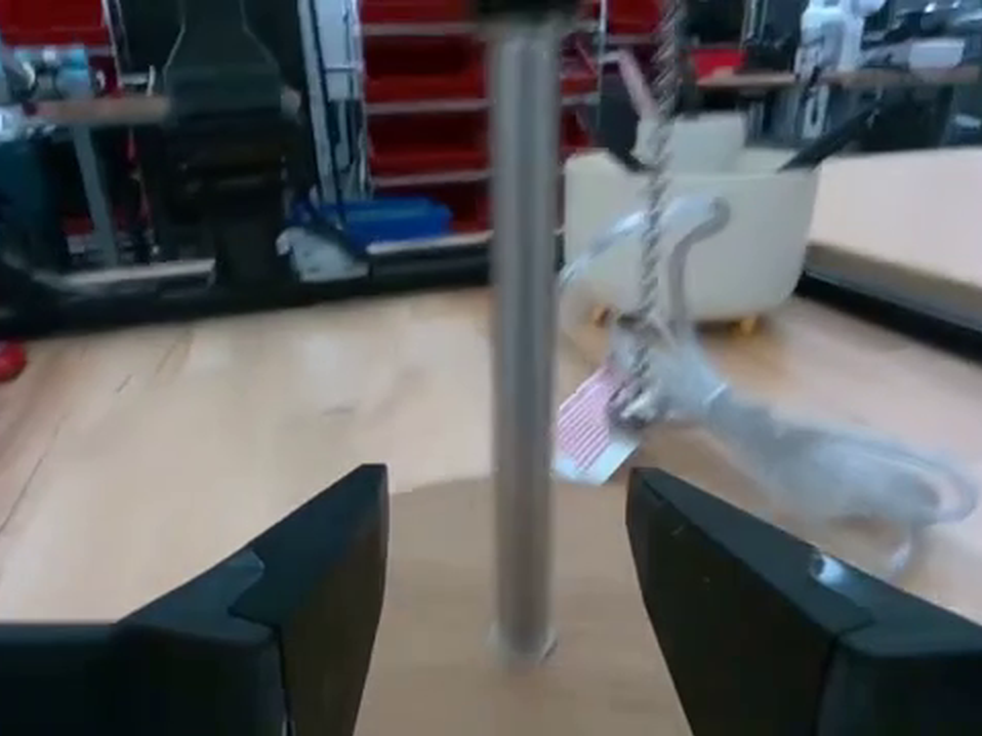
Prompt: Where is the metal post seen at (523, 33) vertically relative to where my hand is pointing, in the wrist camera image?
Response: Estimate: 67 millimeters up.

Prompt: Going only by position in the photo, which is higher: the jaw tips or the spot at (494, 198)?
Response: In the photo, the spot at (494, 198) appears higher than the jaw tips.

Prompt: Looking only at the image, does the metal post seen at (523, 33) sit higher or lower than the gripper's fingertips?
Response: The metal post seen at (523, 33) is higher in the image.

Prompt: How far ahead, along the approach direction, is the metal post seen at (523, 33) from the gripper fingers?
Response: I'd say 7 millimeters.

